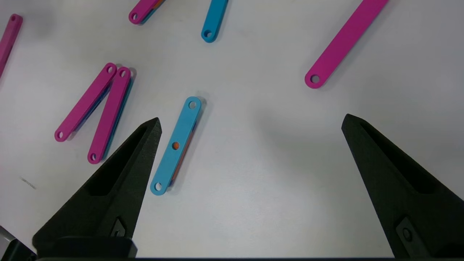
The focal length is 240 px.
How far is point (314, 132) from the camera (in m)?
0.241
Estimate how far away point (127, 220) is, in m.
0.086
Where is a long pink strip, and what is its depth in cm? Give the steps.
Pixel: (121, 80)
Opposite edges: (93, 163), (126, 67)
Size in the image = √((126 - 93)² + (163 - 67)²) = 102 px
Real size ≈ 12.8 cm
Depth = focal length · real size / size in the image = 240 · 12.8 / 102 = 30.1 cm
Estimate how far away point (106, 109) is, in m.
0.298
